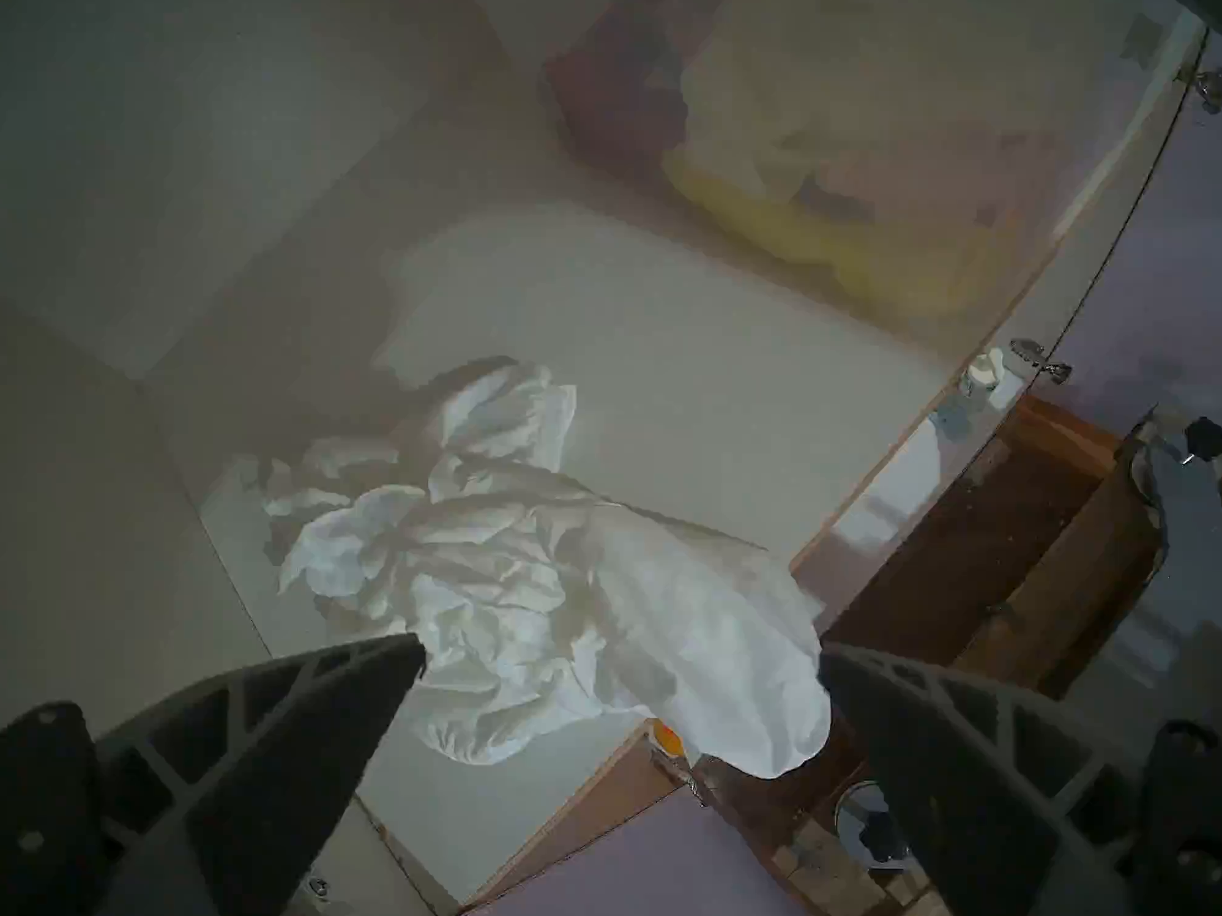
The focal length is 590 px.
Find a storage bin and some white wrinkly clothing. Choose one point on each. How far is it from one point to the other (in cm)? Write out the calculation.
Storage bin: at (773, 88), depth ≈ 24.7 cm
White wrinkly clothing: at (563, 598), depth ≈ 26.0 cm
Difference in the image plane ≈ 24.4 cm
Depth difference = 26.0 - 24.7 = 1.3 cm
Straight-line distance = sqrt(difference in the image plane^2 + depth difference^2) = sqrt(24.4^2 + 1.3^2) = 24.4 cm
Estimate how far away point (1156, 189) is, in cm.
55.9
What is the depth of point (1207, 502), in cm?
67.7
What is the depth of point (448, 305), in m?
0.413
